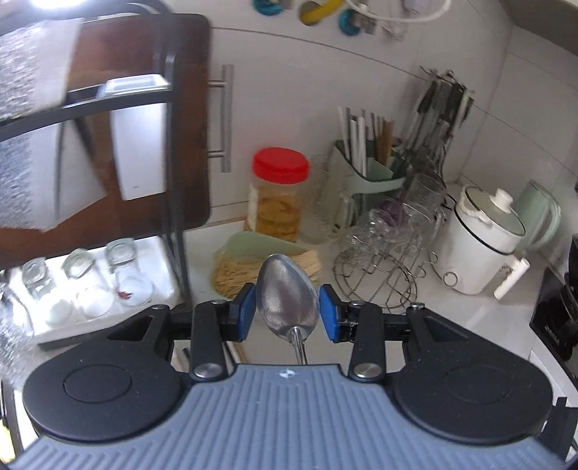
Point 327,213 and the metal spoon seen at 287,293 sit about 362mm from each other.
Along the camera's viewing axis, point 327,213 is 508mm out.
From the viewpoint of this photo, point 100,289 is 315mm away.
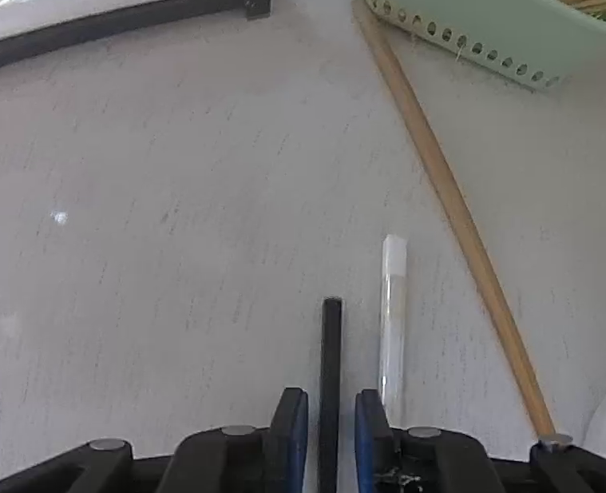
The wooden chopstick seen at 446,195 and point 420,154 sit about 20mm from each other.
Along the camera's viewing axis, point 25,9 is 218mm out.
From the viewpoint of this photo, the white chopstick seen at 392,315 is 193mm away.
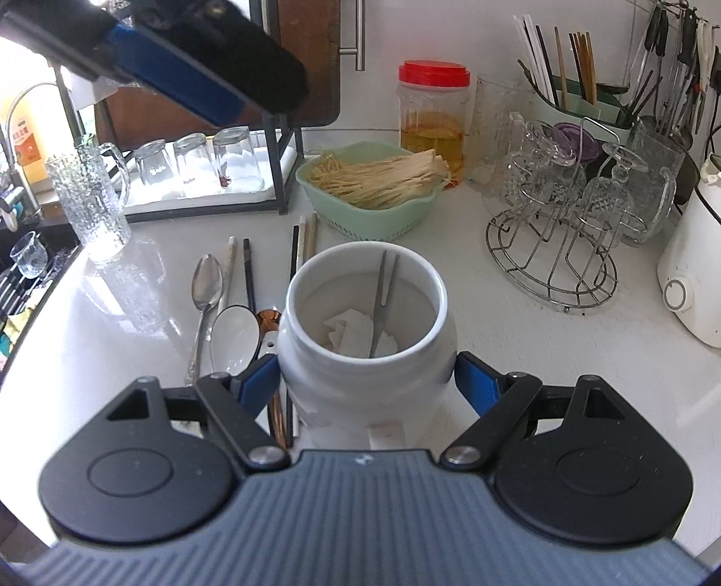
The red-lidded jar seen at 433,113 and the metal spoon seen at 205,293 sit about 335mm from each other.
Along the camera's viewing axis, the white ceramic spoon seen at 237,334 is 255mm out.
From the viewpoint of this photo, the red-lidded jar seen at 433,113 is 370mm away.
